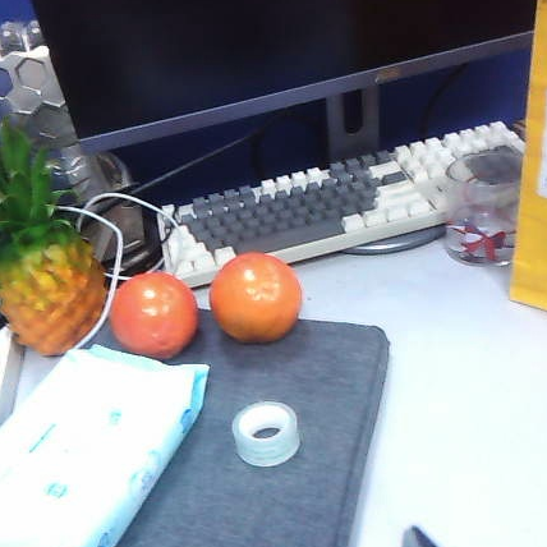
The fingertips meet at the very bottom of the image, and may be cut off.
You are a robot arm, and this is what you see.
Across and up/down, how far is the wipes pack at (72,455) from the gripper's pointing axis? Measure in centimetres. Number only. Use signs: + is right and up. (-10.1, -19.7)
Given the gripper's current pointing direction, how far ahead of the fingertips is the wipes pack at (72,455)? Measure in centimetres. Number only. 22.3
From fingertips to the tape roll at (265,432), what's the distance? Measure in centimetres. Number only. 33.0
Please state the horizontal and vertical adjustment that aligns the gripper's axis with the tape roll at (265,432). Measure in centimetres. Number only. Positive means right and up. (2.9, -20.6)
